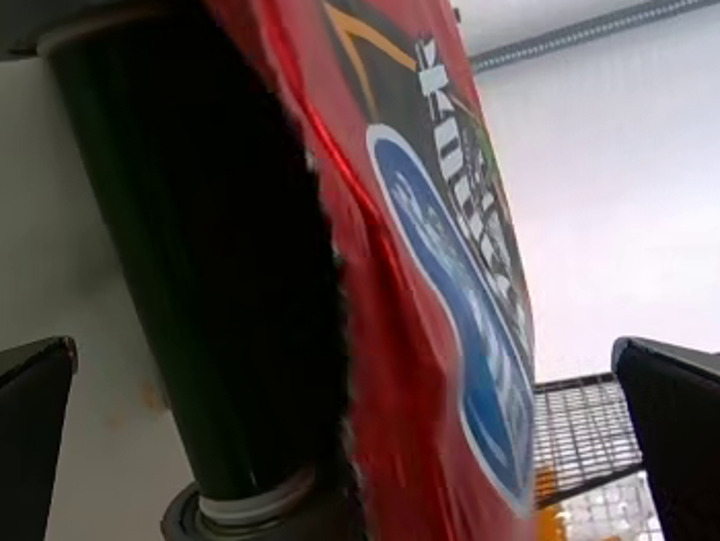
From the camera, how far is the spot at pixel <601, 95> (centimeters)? I'd estimate 85.2 cm.
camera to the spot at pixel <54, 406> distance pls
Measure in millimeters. Its depth is about 96 mm.
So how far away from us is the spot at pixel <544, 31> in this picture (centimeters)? 83.2 cm.
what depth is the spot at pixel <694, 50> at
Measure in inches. That's 32.7 in.
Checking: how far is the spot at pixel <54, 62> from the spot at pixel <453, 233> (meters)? My estimate is 0.062 m.
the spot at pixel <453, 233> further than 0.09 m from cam yes
